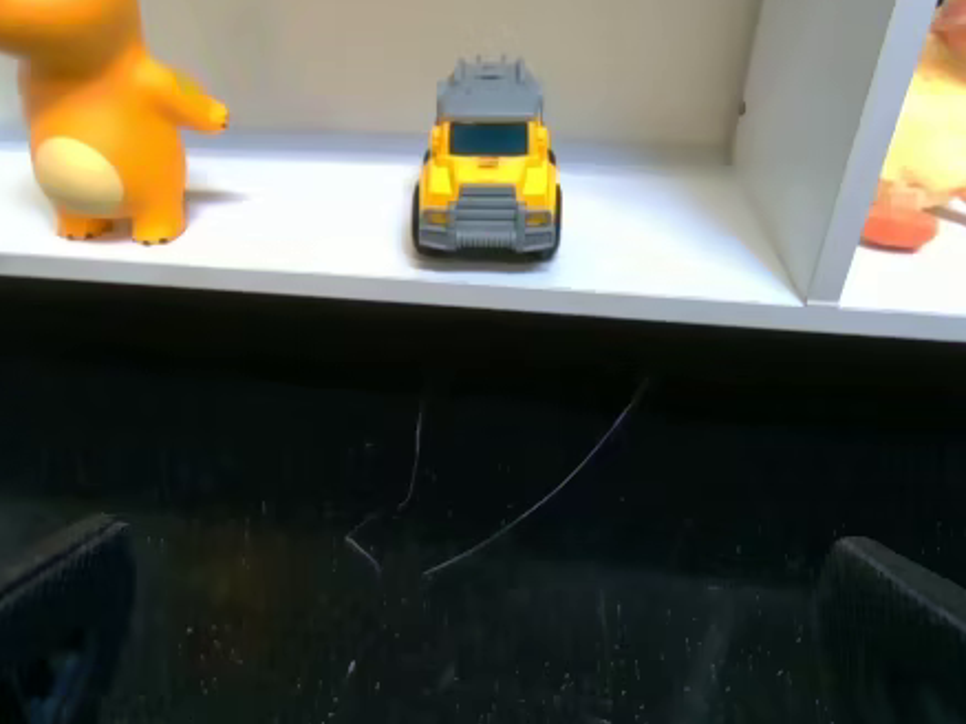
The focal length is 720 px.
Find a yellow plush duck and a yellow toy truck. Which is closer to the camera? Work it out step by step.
Yellow plush duck: pixel (942, 144), depth ≈ 31.8 cm
Yellow toy truck: pixel (486, 208), depth ≈ 27.8 cm
Comparison: 27.8 < 31.8
Answer: yellow toy truck
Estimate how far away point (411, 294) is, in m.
0.303
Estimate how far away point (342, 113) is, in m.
0.466
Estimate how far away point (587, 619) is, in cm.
26.5
